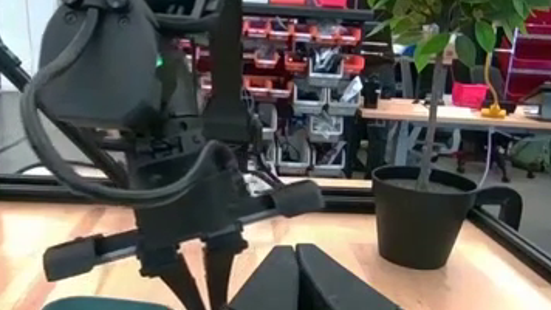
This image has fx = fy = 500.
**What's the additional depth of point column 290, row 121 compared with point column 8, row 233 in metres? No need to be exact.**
1.8 meters

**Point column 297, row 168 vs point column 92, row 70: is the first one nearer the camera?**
nope

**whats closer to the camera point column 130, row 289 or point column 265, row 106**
point column 130, row 289

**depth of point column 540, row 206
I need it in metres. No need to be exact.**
3.3 meters

